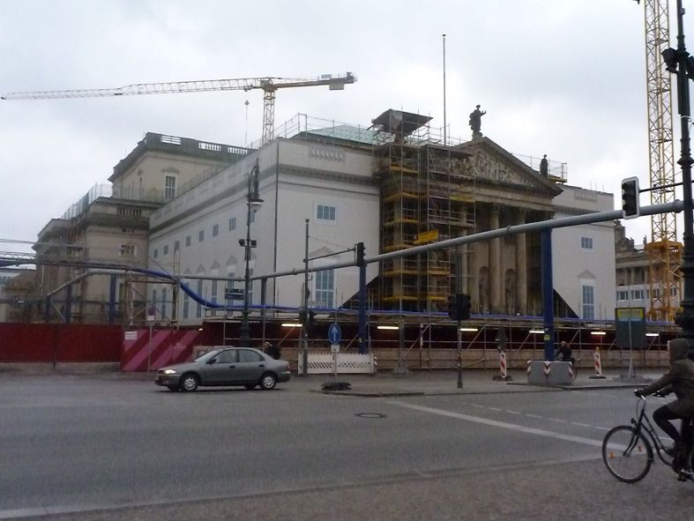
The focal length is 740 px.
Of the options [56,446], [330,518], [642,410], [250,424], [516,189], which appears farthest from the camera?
[516,189]

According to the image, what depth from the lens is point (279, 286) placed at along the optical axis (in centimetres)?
4775

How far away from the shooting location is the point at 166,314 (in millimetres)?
64438

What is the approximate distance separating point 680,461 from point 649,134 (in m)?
63.2

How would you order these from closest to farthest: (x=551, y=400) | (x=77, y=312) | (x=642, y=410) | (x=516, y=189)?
(x=642, y=410), (x=551, y=400), (x=516, y=189), (x=77, y=312)

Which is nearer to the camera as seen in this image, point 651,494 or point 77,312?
point 651,494

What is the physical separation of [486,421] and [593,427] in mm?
2168

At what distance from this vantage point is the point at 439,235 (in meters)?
52.6

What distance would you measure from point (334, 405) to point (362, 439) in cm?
605

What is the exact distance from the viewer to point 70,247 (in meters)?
66.4

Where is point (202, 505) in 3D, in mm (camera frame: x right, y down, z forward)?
(-1499, 2542, 7648)

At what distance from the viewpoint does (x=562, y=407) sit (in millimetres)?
19188

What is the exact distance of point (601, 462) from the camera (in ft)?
34.3

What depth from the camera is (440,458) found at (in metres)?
11.0

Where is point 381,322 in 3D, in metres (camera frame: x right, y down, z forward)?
(1.99, 3.57, 42.72)

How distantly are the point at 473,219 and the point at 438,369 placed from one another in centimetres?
1869

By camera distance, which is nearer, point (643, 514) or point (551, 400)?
point (643, 514)

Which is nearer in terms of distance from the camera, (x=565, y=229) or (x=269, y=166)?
(x=269, y=166)

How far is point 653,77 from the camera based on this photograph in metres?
65.2

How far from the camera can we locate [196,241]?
200 ft

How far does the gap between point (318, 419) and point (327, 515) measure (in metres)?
8.09

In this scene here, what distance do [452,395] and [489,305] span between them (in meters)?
35.9

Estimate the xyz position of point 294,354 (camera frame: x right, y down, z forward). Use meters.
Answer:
(-2.56, 4.56, 35.62)
